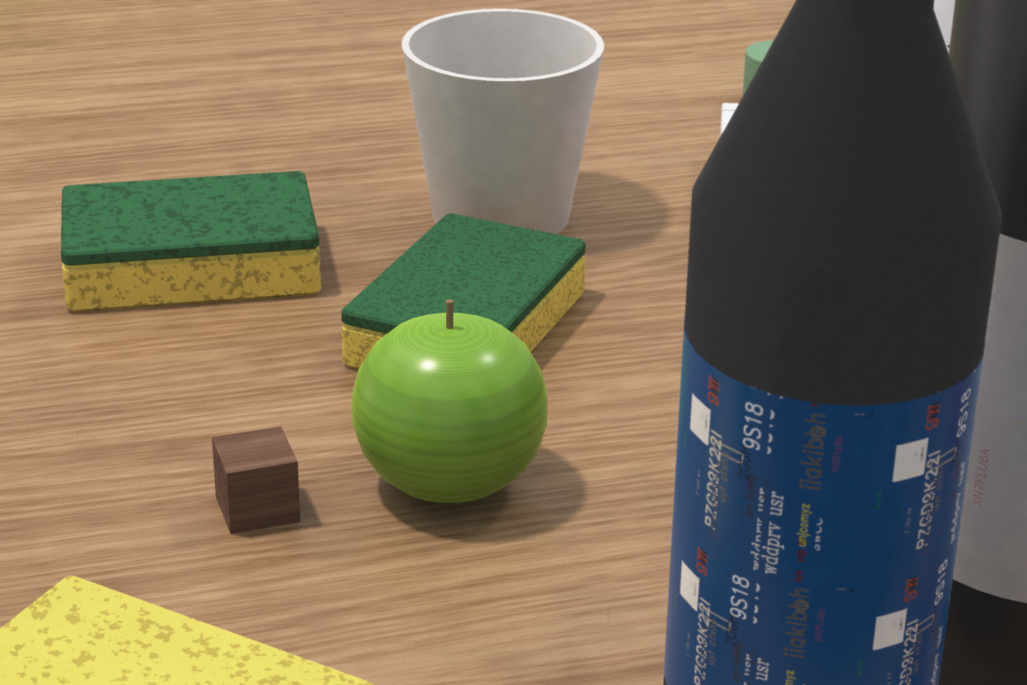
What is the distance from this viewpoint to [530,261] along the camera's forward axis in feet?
2.775

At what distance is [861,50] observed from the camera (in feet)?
1.575

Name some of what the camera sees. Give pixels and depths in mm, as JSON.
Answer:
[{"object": "sponge", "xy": [188, 241], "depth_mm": 853}, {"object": "cube", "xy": [256, 480], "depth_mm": 711}]

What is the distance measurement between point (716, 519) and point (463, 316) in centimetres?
21.2

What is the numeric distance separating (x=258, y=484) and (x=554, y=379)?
14.8 centimetres

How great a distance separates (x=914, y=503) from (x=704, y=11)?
27.45 inches

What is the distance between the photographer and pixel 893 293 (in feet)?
1.602

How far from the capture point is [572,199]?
0.931m

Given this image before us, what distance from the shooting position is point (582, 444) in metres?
0.771

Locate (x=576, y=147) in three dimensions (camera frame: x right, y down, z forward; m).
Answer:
(0.027, -0.084, 0.906)

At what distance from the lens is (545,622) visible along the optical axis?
67.6cm

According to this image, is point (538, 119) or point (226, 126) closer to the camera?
point (538, 119)

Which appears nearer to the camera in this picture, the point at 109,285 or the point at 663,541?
the point at 663,541

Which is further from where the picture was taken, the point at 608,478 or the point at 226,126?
the point at 226,126

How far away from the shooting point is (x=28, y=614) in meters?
0.607

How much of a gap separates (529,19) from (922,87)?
46.9cm

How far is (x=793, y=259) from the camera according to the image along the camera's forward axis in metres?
0.488

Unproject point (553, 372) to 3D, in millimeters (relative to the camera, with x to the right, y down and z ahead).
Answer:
(15, 12, 818)
